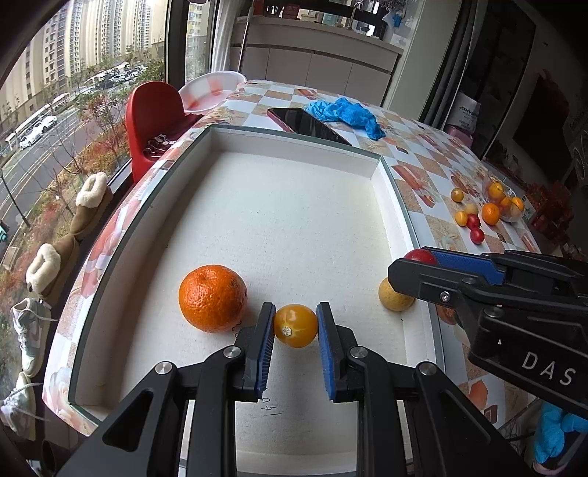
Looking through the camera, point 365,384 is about 6.3 centimetres away.
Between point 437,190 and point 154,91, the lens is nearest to point 437,190.
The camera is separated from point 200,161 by 21.7 centimetres.
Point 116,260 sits 10.8 centimetres from the camera.
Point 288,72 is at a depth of 121.9 centimetres.
